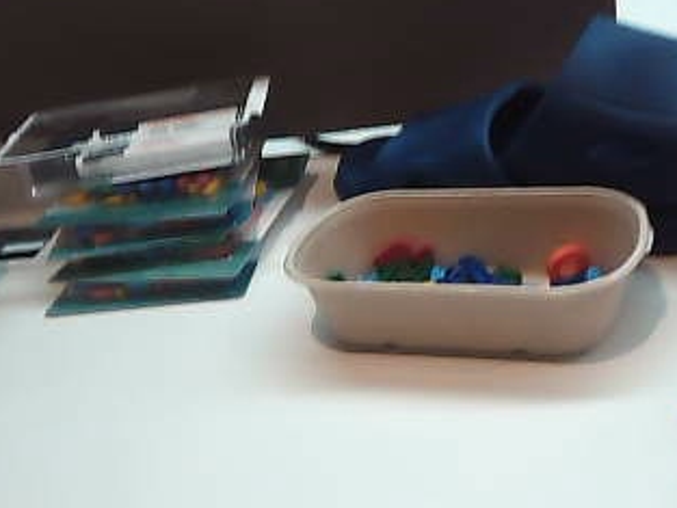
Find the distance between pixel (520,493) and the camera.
Maybe 0.401 m.
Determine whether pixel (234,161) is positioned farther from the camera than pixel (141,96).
No.
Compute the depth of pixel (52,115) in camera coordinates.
Pixel (52,115) sits about 0.717 m away.
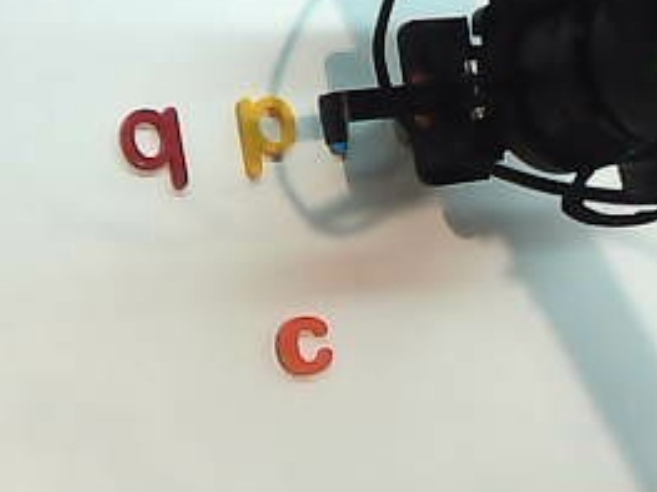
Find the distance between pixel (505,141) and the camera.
Maybe 0.393 m.
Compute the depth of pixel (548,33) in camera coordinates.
Pixel (548,33) sits about 0.358 m away.
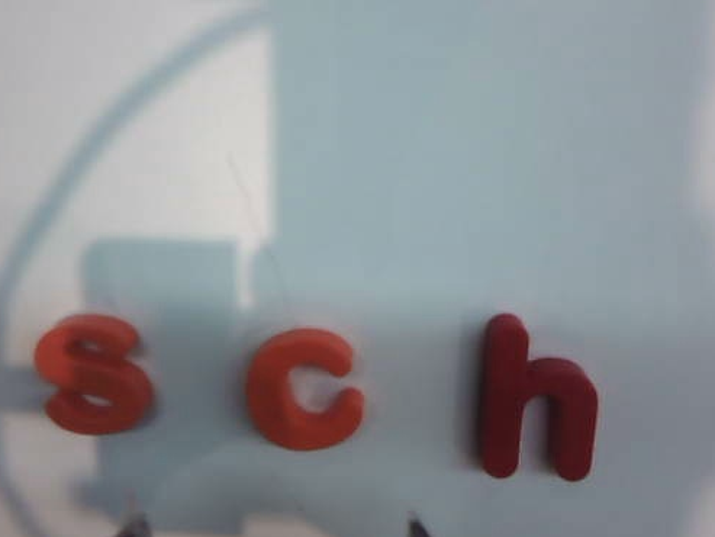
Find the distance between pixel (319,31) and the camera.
Maybe 0.114 m.
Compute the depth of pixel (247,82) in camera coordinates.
Pixel (247,82) sits about 0.116 m away.
